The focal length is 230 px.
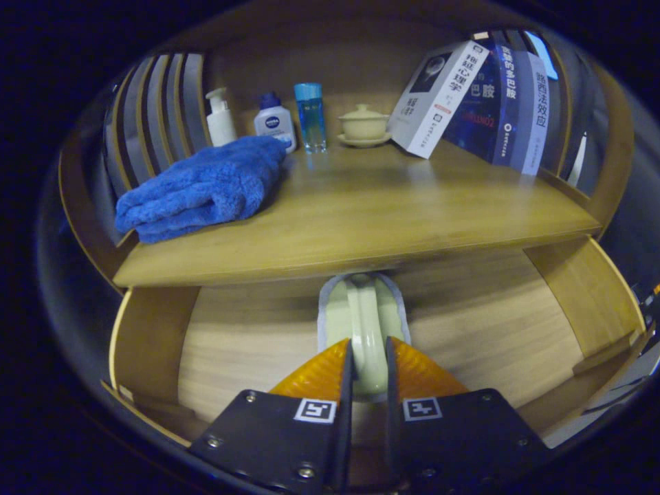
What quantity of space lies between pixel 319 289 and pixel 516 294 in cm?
24.4

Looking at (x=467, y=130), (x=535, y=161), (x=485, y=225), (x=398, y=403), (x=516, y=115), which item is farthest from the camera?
(x=467, y=130)

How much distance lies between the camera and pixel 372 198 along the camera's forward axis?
187 mm

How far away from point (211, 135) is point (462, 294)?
18.26 inches

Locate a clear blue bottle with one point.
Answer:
(309,115)

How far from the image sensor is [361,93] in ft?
1.046

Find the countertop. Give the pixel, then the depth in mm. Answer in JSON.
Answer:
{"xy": [367, 213], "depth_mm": 167}

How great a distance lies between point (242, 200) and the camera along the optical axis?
16.8 centimetres

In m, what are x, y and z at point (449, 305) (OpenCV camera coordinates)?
(0.126, 0.072, 0.210)

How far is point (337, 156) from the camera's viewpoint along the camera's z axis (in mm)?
302

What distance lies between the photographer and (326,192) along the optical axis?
0.206 metres

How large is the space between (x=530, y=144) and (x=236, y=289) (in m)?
0.450

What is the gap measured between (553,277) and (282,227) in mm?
323

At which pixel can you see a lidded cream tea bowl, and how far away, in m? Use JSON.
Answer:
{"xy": [364, 124], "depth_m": 0.273}

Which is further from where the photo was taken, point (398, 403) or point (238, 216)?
point (238, 216)

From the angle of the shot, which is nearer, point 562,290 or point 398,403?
point 398,403

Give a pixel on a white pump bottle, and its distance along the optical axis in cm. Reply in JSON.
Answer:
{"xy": [221, 118], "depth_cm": 27.8}

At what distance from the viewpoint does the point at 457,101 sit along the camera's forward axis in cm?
18.5

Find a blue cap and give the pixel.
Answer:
(269, 99)

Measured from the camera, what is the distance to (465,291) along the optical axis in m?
0.220

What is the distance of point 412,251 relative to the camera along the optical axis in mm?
129

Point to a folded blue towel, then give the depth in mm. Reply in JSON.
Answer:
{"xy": [205, 185], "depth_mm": 152}

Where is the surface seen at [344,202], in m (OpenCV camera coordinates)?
(0.012, -0.044, 0.186)
